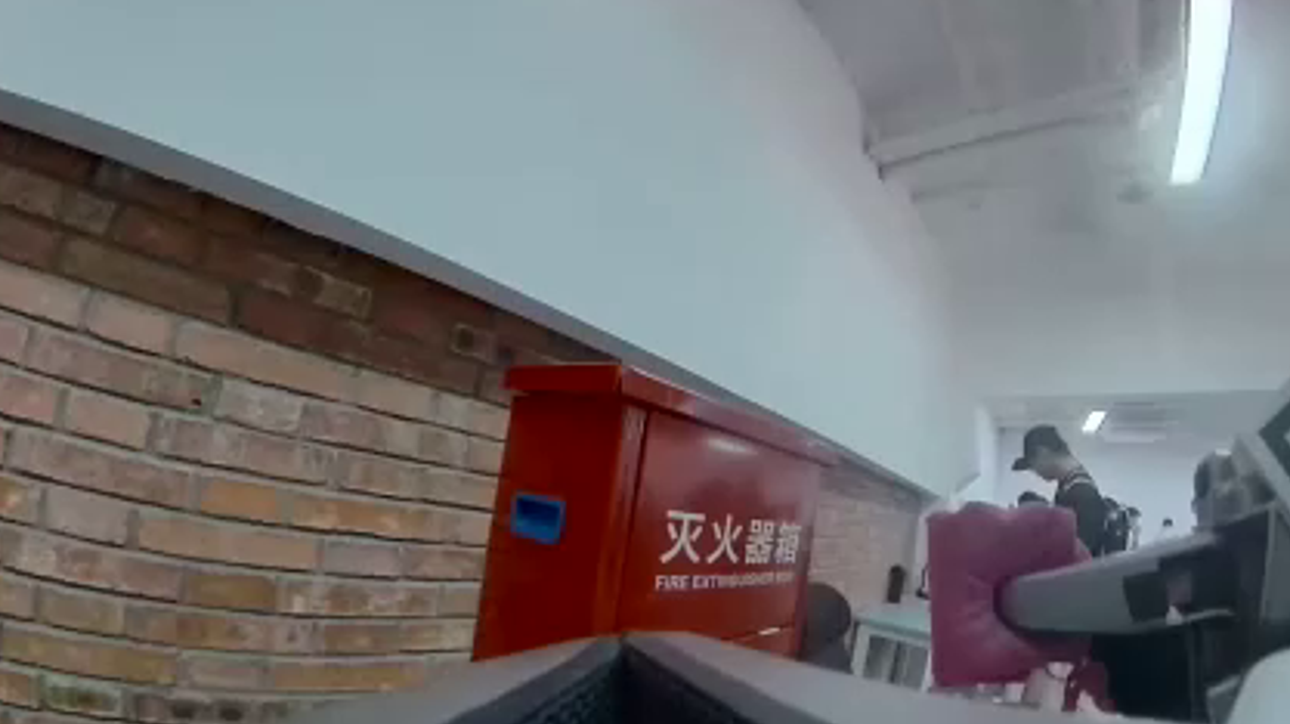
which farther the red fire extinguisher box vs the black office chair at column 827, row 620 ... black office chair
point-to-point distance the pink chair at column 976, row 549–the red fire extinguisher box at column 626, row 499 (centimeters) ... 22.6
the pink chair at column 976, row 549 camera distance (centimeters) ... 18.3
